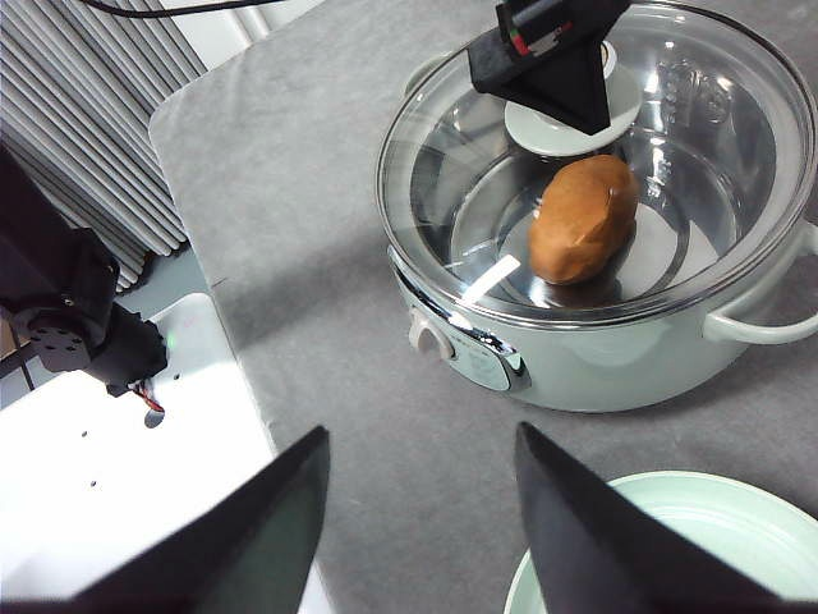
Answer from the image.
- If you measured the potato with a tape, what would you get along its longest side? Roughly is fine. Don't use digits.
- nine centimetres
- Is it the potato or the tabletop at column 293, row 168 that's farther from the camera?
- the tabletop
- Looking at the picture, what's the actual width of the potato? Roughly is fine. Don't use digits.
- six centimetres
